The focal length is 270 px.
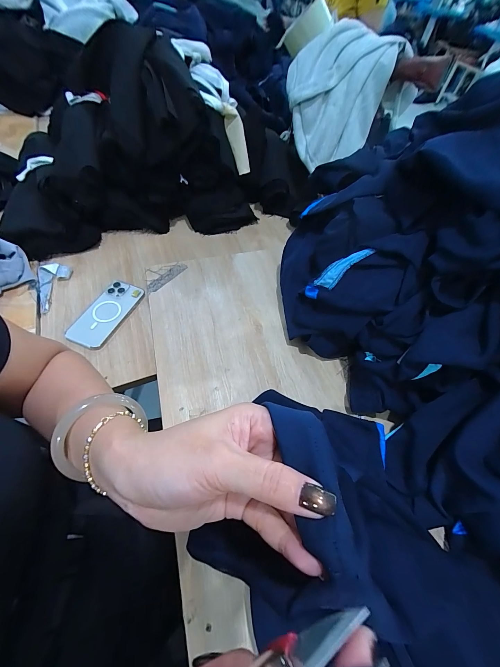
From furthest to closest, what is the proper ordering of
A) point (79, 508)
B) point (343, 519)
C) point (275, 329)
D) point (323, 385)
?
point (275, 329), point (323, 385), point (79, 508), point (343, 519)

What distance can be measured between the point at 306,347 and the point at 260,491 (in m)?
0.373

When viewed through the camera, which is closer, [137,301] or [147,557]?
[147,557]

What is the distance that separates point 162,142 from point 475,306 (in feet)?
2.025

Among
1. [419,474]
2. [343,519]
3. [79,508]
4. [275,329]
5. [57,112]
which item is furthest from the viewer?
[57,112]

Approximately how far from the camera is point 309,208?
1.560 feet

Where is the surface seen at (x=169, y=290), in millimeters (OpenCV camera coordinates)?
(-163, -86, 546)

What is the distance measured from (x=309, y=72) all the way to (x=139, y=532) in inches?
34.92

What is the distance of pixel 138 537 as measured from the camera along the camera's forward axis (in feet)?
0.967

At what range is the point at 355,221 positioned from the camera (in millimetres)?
403

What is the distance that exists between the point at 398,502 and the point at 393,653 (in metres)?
0.137

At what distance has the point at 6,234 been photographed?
1.908 ft

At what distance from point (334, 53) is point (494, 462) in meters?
0.797

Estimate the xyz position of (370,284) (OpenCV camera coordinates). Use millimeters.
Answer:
(172, -70, 387)

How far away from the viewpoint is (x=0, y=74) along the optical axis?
0.900 metres

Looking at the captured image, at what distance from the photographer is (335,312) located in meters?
0.415

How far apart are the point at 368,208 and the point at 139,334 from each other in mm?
457

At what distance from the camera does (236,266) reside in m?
0.605

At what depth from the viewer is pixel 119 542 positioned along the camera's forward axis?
288 millimetres

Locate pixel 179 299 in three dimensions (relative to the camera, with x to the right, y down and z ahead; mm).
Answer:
(-139, -68, 537)

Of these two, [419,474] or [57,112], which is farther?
[57,112]

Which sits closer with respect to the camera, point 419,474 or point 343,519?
point 343,519

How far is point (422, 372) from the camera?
0.356 metres
